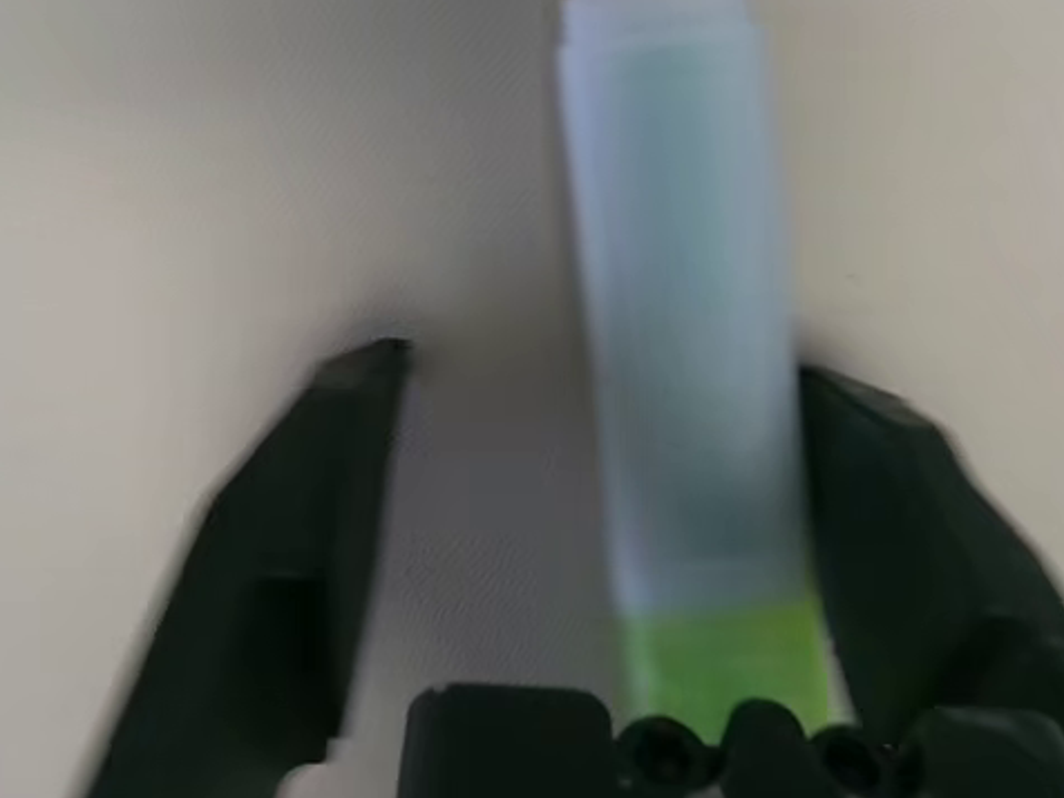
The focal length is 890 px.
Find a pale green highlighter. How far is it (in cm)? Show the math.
Position in the image: (667, 110)
Edges: (593, 370), (791, 349)
Apparent size = sqrt((791 - 593)^2 + (370 - 349)^2) = 199 px
Real size ≈ 2.4 cm
Distance from the camera = focal length * real size / apparent size = 890 * 2.4 / 199 = 10.7 cm
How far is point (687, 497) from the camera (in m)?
0.107
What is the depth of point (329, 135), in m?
0.107
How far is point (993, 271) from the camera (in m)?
0.109
